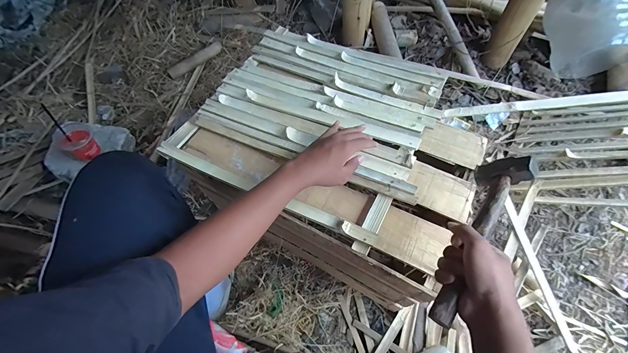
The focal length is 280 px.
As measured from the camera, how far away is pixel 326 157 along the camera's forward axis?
0.466 metres

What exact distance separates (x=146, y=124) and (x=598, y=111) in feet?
4.872

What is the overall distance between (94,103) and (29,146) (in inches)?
9.57

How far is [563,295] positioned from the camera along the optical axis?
0.776 m

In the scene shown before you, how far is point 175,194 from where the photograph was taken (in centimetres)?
46.2

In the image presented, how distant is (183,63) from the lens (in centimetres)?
112.3

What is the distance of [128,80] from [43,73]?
0.336m

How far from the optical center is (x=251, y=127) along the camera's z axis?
25.41 inches

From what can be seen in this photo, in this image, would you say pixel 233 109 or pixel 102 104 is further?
pixel 102 104

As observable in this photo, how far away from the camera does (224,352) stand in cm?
51.3

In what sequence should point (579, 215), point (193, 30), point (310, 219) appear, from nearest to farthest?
1. point (310, 219)
2. point (579, 215)
3. point (193, 30)

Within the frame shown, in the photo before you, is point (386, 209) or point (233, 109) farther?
point (233, 109)

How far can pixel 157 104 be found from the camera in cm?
104.1

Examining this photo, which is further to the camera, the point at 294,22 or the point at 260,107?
the point at 294,22

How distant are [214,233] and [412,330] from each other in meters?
0.605

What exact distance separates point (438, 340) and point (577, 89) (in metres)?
1.042

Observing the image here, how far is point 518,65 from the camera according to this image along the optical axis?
42.71 inches

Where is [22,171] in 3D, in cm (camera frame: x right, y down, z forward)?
(-90.2, -1.5, 87.6)

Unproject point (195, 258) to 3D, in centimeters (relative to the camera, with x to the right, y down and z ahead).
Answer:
(-15.9, 11.0, 38.0)

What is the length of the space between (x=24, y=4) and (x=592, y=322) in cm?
241.0

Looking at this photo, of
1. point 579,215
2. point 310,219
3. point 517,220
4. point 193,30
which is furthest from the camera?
point 193,30

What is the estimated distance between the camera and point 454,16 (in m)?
1.131

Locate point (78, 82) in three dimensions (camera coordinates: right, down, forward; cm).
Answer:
(-90.5, -36.3, 108.4)
